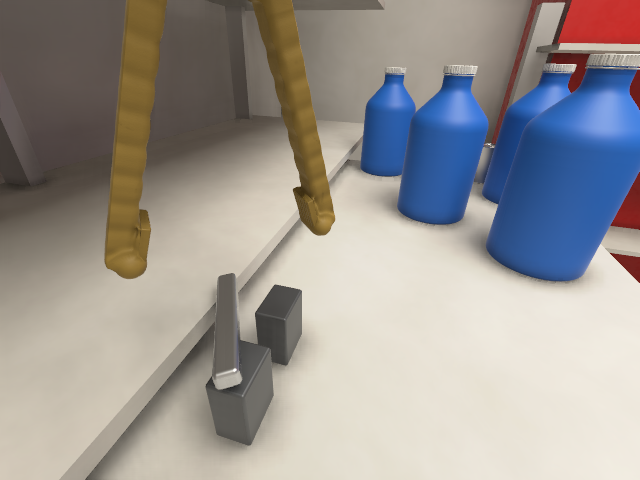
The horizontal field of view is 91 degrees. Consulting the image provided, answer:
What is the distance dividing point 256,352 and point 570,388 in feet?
1.252

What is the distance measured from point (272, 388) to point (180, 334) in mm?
119

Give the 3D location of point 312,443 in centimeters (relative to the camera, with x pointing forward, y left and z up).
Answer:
(32.0, 0.8, -20.7)

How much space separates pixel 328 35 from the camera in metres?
2.101

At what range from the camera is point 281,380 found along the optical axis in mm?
382

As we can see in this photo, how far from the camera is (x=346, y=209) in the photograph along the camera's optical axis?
0.833 meters

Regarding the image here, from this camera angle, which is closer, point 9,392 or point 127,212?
point 127,212

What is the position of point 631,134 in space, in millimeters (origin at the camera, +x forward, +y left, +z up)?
(449, -445, 151)

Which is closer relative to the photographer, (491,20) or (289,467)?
(289,467)

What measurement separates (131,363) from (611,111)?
2.313 feet

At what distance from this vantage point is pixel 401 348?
43.0cm

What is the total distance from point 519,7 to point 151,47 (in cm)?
234.9

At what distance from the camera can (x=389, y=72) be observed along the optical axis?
0.973 m

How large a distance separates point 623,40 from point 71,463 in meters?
1.965

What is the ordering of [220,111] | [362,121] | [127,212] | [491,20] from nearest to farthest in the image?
[127,212] < [220,111] < [491,20] < [362,121]

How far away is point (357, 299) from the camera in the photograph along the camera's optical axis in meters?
0.517

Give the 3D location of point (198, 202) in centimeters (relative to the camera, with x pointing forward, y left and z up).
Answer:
(67.1, 25.9, 8.0)

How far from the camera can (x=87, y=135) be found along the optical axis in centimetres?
101.2

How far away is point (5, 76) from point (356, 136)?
3.558 feet

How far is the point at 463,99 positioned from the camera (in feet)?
2.169

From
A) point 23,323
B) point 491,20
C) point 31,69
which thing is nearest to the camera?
point 23,323

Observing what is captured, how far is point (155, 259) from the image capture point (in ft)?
1.566

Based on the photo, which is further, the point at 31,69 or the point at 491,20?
the point at 491,20
